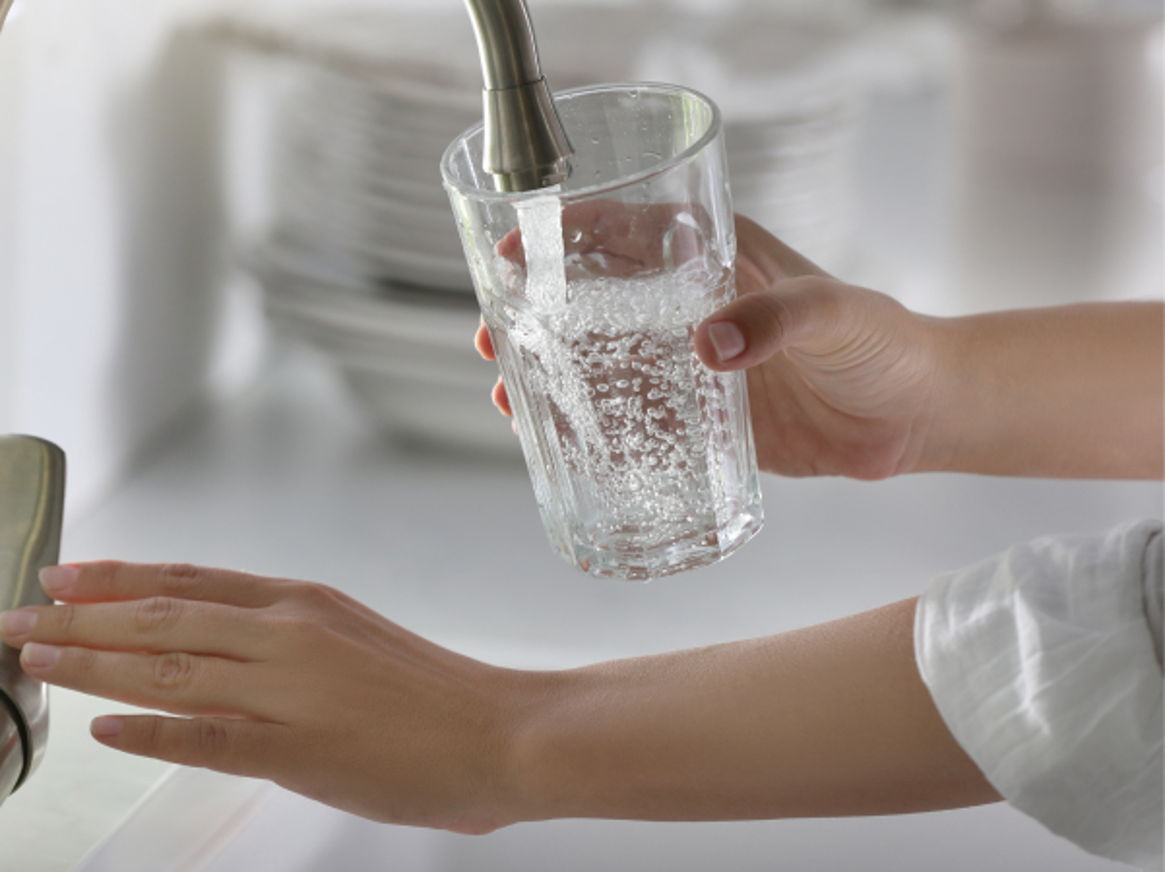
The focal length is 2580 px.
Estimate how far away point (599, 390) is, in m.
0.74
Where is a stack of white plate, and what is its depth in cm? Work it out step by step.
Position in the image: (394, 202)
Edge pixels: (254, 254), (853, 62)
Size in the image = √((853 - 254)² + (254 - 62)²) = 629 px
Real size ≈ 28.8 cm
Distance from the camera = focal length · real size / size in the image = 2580 · 28.8 / 629 = 118.1 cm
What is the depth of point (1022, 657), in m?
0.72
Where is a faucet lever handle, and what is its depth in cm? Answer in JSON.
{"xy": [10, 584], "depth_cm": 78.0}
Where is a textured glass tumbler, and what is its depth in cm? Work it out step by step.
Position in the image: (617, 332)
Edge pixels: (586, 92), (652, 576)
Size in the image = √((652 - 586)² + (576 - 92)²) = 488 px
Real size ≈ 14.0 cm
Distance from the camera = focal length · real size / size in the image = 2580 · 14.0 / 488 = 74.0 cm
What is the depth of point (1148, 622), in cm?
71.5
